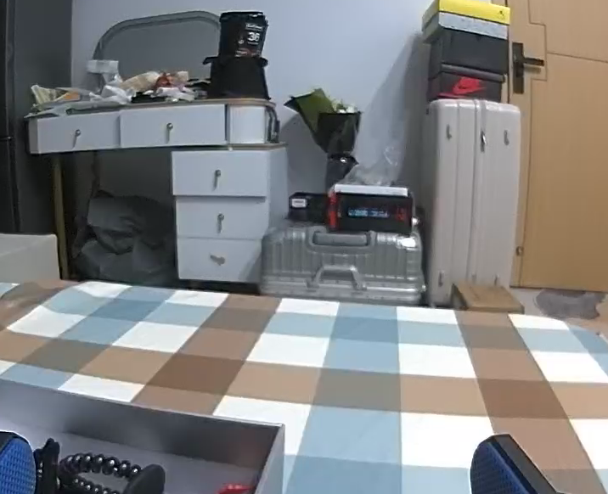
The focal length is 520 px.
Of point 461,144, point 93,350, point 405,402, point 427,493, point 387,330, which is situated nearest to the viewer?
point 427,493

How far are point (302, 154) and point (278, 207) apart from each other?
0.351 m

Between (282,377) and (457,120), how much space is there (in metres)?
1.344

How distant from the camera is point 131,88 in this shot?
181.7 cm

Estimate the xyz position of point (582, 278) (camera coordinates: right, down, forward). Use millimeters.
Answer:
(1239, 120, 2085)

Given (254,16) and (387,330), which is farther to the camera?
(254,16)

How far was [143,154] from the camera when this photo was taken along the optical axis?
215.9 centimetres

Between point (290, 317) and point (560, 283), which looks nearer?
point (290, 317)

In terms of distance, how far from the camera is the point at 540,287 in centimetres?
212.6

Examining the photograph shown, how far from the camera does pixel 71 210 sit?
208.1 centimetres

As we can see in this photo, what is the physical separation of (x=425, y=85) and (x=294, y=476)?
1978 mm

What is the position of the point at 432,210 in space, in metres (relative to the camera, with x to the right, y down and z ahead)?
(0.413, -0.121, 1.647)

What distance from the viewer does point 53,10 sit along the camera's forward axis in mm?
1978

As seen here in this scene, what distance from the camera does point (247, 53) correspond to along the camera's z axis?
1697 millimetres

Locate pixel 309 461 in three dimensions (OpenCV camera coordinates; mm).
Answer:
(5, 125, 289)

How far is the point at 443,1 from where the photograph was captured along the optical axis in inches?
61.46

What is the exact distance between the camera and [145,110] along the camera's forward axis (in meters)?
1.707

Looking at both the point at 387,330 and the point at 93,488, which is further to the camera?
the point at 387,330

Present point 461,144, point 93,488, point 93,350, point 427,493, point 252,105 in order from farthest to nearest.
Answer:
point 252,105
point 461,144
point 93,350
point 427,493
point 93,488

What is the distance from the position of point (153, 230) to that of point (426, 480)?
6.171ft

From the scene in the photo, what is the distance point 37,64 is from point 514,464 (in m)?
2.311

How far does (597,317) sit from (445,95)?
39.24 inches

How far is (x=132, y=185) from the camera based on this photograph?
2206mm
